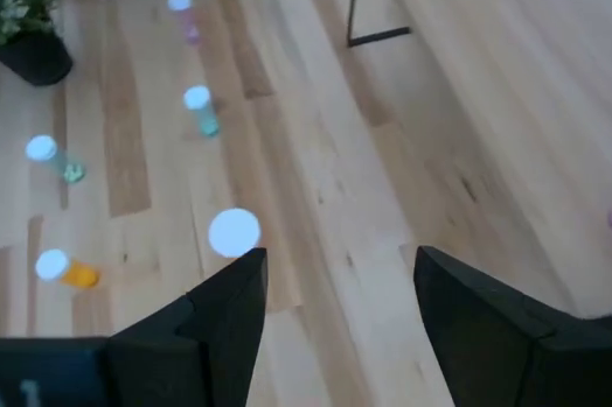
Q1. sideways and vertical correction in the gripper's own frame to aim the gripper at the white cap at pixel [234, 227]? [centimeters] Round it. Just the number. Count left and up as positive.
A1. (8, -8)

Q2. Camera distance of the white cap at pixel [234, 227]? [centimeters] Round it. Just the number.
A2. 33

